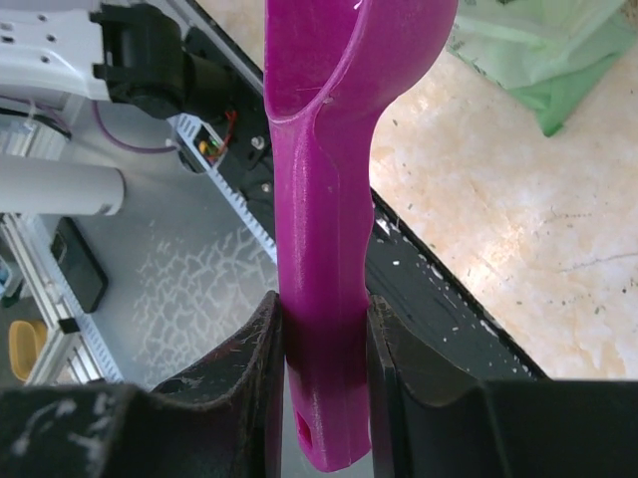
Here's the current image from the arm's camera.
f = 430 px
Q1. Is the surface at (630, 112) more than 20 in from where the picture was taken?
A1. no

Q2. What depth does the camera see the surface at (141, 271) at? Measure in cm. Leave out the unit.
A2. 62

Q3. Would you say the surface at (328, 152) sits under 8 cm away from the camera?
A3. no

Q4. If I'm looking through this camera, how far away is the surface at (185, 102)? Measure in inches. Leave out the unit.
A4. 17

